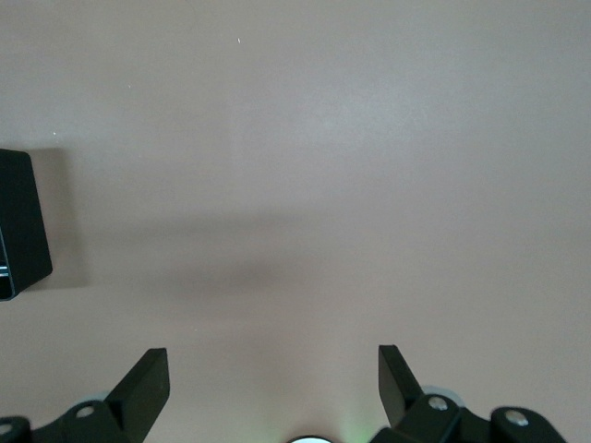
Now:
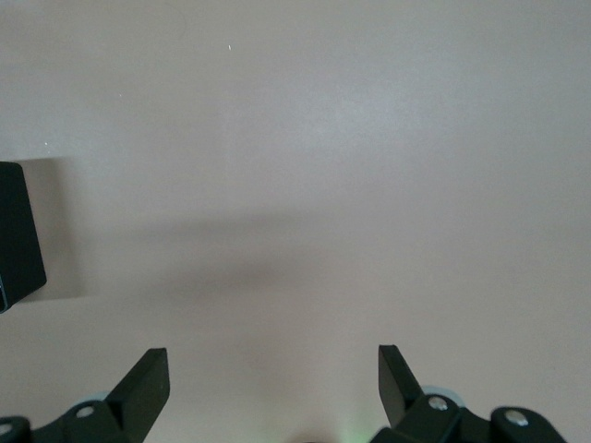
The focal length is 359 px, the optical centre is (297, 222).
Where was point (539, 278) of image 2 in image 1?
[542, 275]
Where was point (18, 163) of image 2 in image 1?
[27, 152]
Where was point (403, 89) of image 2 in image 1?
[410, 84]
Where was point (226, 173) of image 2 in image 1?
[233, 166]
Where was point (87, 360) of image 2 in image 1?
[91, 350]
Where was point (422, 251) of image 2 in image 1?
[426, 246]
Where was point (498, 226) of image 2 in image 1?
[502, 223]
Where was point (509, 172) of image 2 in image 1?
[514, 169]
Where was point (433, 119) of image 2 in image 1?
[440, 115]
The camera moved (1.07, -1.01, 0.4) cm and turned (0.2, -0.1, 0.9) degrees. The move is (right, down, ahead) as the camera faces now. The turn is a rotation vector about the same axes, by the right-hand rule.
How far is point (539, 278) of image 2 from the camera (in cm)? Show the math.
In image 1: (542, 275)
Lens distortion: small
Without the rotation = (542, 275) rotated by (-0.2, 0.1, -0.9) degrees = (544, 272)
Shift in y = 272 - 278 = -6 px, too small to triangulate
Depth by eye: about 62.2 cm
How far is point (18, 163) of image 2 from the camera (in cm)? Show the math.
In image 1: (27, 152)
Lens distortion: small
Without the rotation = (27, 152) rotated by (-0.2, 0.1, -0.9) degrees = (27, 158)
Shift in x = 27 - 18 = 9 px, too small to triangulate
Depth by eye: about 60.5 cm
